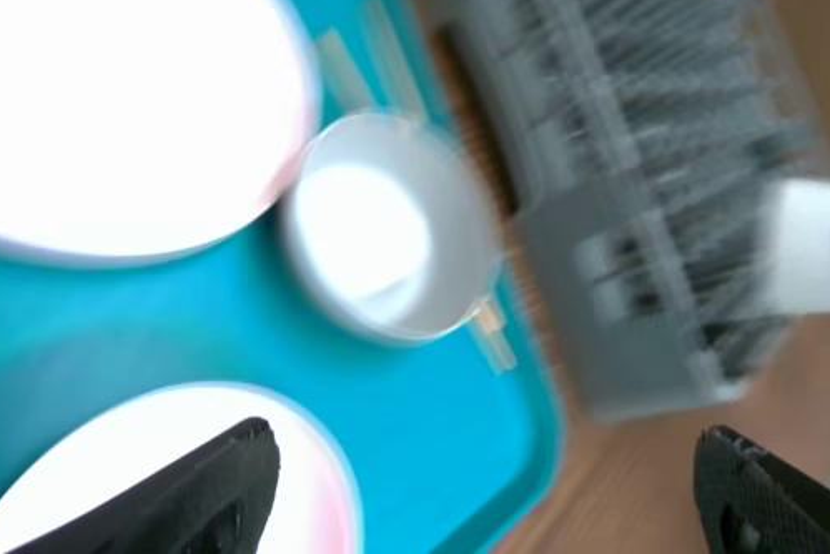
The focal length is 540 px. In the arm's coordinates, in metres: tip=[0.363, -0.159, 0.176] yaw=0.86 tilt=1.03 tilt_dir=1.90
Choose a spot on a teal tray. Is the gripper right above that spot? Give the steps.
Teal tray: pixel (75, 338)
Spot straight below the gripper: (201, 457)
Gap right in the image ≈ -0.054 m
Gap up in the image ≈ 0.042 m
Image right, in the arm's axes = (cos(yaw), sin(yaw)) = (cos(0.86), sin(0.86)) = (0.652, 0.758)
Image up, in the arm's axes = (-sin(yaw), cos(yaw)) = (-0.758, 0.652)
Move = gap right · image right + gap up · image up = -0.054 · (0.652, 0.758) + 0.042 · (-0.758, 0.652) = (-0.067, -0.014) m
Goal = tip + move = (0.363, -0.159) + (-0.067, -0.014) = (0.296, -0.173) m
Length of the move = √((-0.067)² + (-0.014)²) = 0.068 m
Lined up (within 0.02 m)? 0.068 ≥ 0.02, so no
